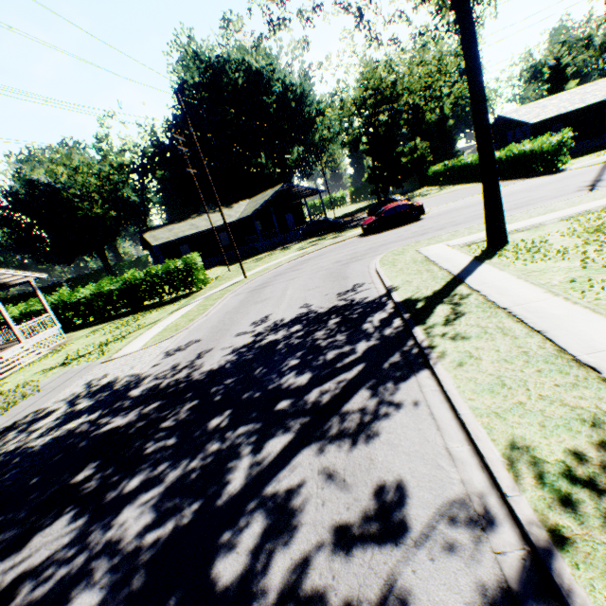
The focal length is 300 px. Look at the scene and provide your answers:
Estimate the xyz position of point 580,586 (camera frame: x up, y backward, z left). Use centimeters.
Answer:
(-238, -254, -233)

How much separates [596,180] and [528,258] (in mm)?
13671

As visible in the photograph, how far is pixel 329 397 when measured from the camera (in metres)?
6.13

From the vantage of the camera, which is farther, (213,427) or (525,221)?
(525,221)

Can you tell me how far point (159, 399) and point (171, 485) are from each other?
360 centimetres

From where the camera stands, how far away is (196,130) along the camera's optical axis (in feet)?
145

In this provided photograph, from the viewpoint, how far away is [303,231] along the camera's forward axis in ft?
115

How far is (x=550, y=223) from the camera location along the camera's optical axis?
12.4 meters

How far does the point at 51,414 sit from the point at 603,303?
14.9m

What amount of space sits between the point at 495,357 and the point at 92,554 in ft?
23.5

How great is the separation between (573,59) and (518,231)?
10992 cm

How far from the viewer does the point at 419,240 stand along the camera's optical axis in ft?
54.0

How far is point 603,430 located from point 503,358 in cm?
186

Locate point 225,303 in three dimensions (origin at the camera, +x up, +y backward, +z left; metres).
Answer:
(-0.03, -16.77, 4.27)

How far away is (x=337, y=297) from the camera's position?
11867 mm

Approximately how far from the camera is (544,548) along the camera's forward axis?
2.84 metres

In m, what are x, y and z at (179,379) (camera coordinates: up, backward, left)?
(-2.29, -9.11, 3.71)

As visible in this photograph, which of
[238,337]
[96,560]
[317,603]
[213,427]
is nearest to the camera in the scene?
[317,603]

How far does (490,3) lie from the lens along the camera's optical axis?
1150cm

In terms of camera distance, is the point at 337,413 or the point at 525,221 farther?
the point at 525,221

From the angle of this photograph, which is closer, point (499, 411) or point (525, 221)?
point (499, 411)

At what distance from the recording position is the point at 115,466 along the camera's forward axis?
6.10 m

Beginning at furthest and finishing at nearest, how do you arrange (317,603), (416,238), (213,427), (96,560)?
(416,238)
(213,427)
(96,560)
(317,603)
